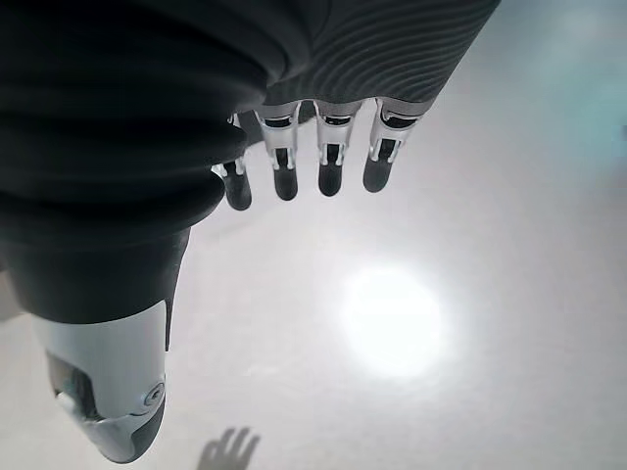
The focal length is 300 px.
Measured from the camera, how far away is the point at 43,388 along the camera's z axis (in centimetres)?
50.0

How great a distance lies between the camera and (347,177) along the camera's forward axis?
0.58 m

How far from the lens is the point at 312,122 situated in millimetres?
634

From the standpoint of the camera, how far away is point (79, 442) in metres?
0.47
